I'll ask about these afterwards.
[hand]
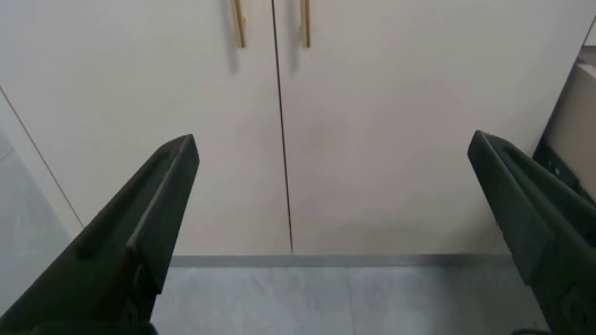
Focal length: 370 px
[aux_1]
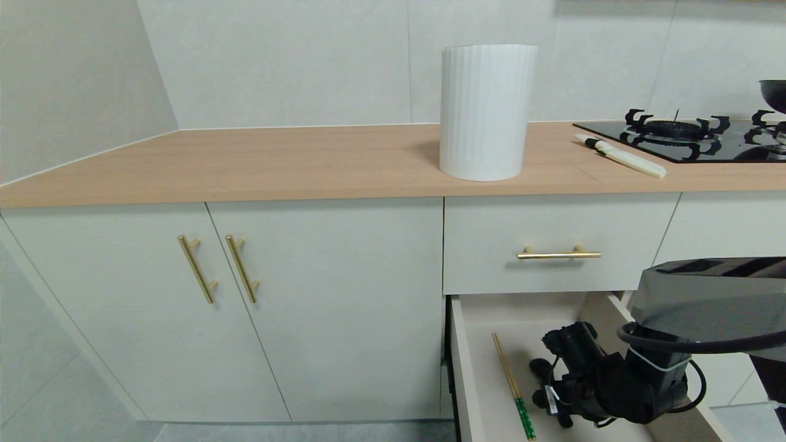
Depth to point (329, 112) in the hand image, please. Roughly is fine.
54 cm

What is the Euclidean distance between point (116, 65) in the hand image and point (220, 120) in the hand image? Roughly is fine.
15 cm

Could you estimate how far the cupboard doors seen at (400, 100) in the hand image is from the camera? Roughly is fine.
52 cm

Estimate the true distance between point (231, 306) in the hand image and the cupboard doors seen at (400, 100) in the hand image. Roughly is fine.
56 cm

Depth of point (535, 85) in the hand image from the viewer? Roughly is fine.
51 cm

